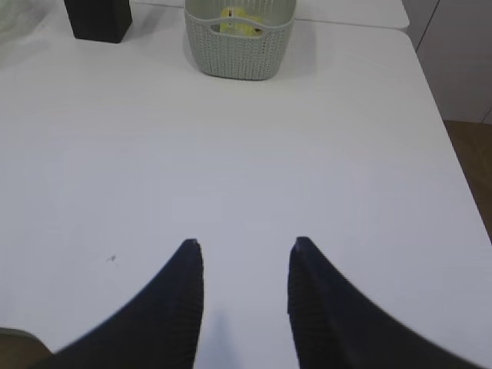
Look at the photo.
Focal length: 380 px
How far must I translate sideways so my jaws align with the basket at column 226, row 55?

Left by 16 mm

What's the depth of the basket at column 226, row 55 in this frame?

519 mm

